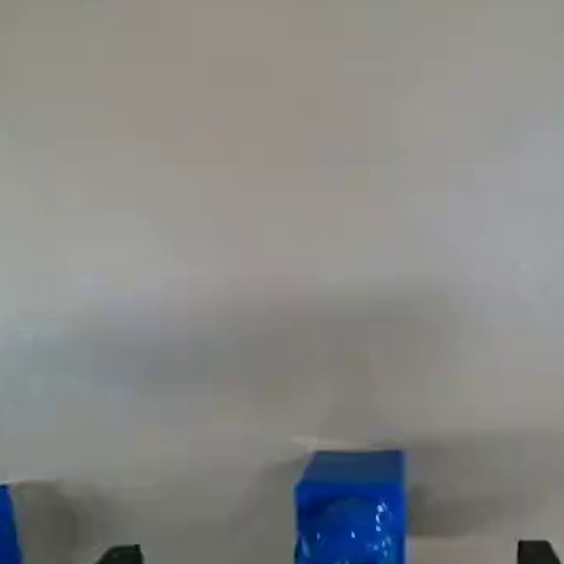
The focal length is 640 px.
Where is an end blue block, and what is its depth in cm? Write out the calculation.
Pixel: (350, 523)
Opposite edges: (297, 532), (408, 530)
Apparent size = √((408 - 297)² + (532 - 530)²) = 111 px
Actual size ≈ 3.2 cm
Distance = focal length · actual size / apparent size = 640 · 3.2 / 111 = 18.5 cm
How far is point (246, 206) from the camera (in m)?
0.218
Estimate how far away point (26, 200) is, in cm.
22.2
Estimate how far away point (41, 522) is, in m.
0.229
